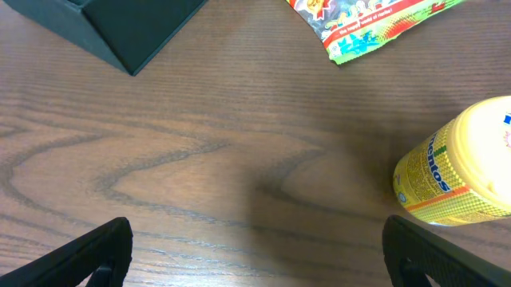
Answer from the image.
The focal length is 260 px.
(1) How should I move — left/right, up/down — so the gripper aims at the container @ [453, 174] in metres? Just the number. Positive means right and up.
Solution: (+0.101, +0.003)
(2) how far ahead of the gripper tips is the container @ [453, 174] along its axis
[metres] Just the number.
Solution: 0.040
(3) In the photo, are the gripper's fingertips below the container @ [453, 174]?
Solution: yes
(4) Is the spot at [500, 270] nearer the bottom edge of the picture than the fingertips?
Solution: yes
